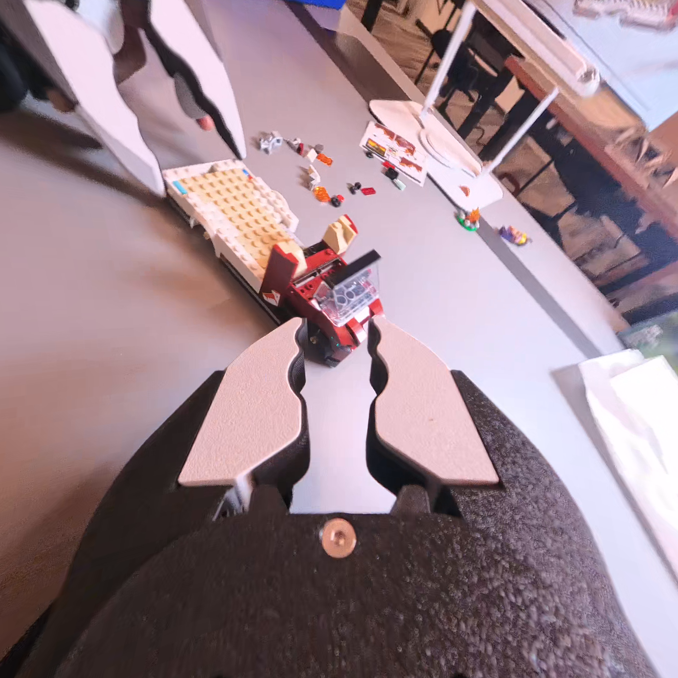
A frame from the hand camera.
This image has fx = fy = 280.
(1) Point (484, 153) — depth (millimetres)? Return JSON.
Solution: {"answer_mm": 1685}
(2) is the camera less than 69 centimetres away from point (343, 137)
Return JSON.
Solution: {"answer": true}
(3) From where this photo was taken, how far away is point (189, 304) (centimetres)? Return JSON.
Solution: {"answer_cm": 18.2}
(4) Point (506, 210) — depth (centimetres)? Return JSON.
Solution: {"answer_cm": 46.3}
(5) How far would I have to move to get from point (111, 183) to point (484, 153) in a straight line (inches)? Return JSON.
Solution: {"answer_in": 81.0}
